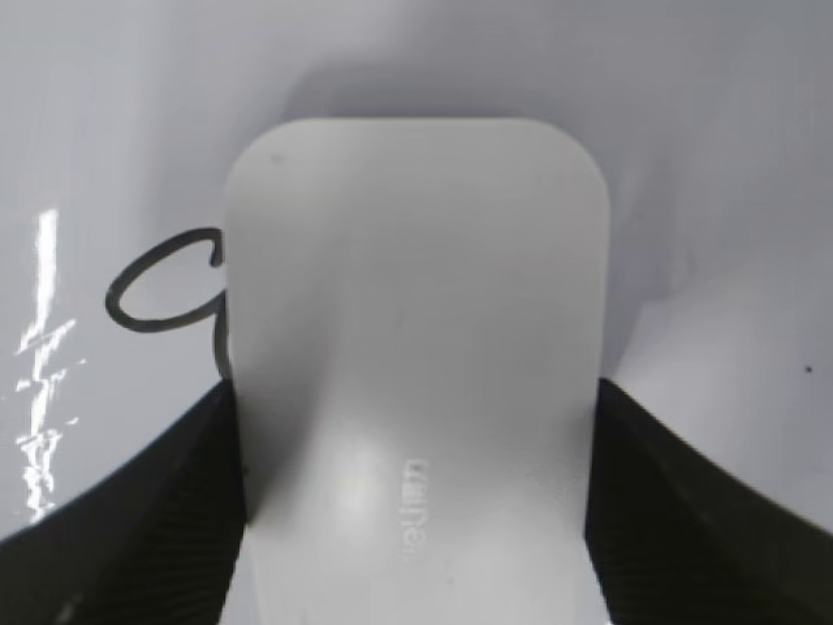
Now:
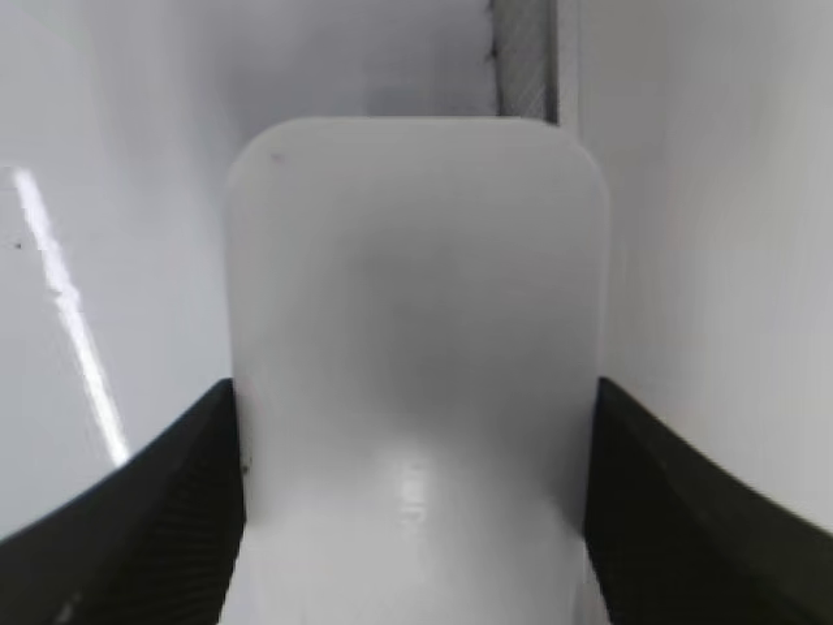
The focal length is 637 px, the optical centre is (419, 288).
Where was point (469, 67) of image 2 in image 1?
out of view
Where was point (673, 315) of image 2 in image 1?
out of view
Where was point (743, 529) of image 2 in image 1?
on the gripper
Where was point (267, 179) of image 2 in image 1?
moved
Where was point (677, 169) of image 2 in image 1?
out of view
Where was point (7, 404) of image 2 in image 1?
hidden
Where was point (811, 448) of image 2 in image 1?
out of view
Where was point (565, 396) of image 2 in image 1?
moved
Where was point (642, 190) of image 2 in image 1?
out of view
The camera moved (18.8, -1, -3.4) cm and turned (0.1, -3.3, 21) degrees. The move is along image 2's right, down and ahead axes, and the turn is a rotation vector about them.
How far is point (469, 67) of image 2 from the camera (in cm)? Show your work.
Same point in image 1: out of view, so can't triangulate
Depth by eye ≈ 15.0 cm
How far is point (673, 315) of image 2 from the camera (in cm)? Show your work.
Same point in image 1: out of view, so can't triangulate
Depth by eye ≈ 17.8 cm
